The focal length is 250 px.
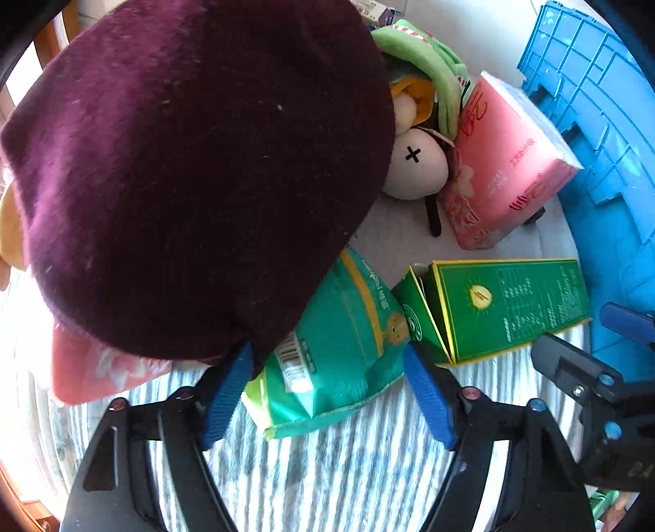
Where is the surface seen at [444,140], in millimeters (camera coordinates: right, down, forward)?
(93, -104, 161)

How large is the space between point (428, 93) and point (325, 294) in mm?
163

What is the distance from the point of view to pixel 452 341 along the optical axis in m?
0.111

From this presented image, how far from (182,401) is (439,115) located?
22.7 cm

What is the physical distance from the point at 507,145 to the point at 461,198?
63 mm

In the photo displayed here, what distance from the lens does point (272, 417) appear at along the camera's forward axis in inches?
4.68

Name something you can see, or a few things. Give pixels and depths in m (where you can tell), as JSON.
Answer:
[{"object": "maroon knit hat", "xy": [197, 172]}, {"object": "teal-green snack pouch", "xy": [344, 352], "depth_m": 0.127}]

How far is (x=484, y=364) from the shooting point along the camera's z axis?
15.3 cm

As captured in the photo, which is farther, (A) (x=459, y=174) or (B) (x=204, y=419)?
(A) (x=459, y=174)

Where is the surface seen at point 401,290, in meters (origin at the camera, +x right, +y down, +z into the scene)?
(0.046, 0.010, 0.149)

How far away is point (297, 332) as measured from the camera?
126mm

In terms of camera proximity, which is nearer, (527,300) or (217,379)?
(217,379)

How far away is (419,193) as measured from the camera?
0.582ft

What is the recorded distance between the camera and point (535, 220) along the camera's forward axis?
210 mm

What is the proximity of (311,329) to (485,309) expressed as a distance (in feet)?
0.312

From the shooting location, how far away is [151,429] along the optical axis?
55 mm

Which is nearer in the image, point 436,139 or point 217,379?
point 217,379

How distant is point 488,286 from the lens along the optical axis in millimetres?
122
